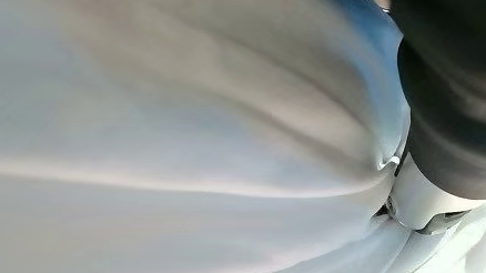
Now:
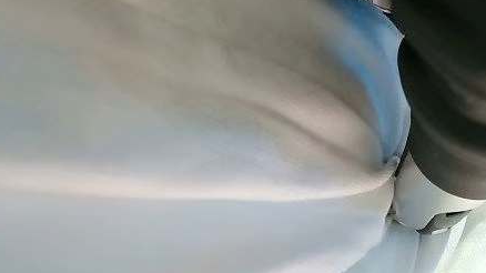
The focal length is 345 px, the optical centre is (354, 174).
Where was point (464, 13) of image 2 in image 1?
on the gripper
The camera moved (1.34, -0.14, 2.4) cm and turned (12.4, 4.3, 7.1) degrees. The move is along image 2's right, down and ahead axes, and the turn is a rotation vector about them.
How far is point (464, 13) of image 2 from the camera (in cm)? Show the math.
In image 1: it moves with the camera, so can't triangulate
Depth ~ 6.7 cm
